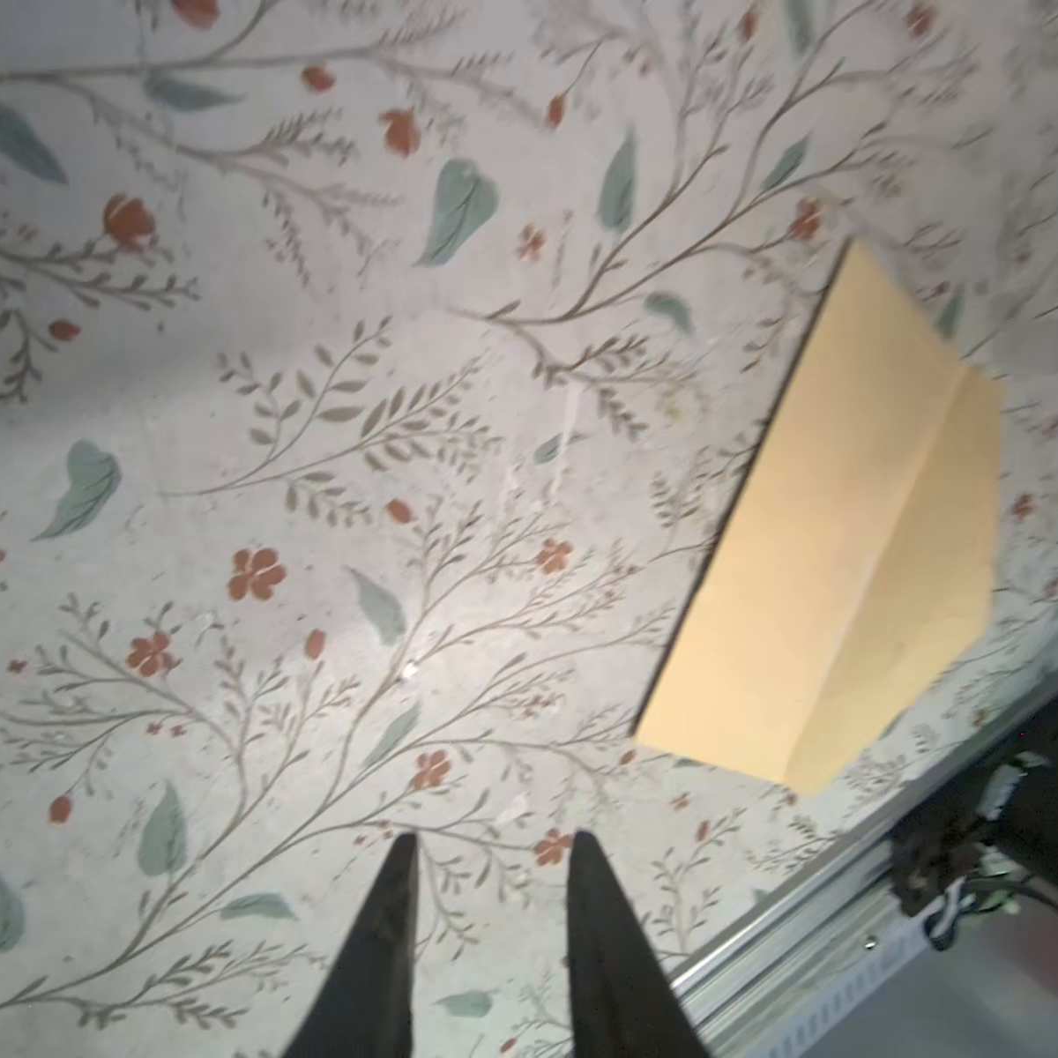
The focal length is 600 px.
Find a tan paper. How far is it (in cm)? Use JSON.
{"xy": [841, 600], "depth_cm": 29.9}
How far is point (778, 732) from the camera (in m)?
0.299
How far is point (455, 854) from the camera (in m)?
0.238
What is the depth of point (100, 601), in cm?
16.8
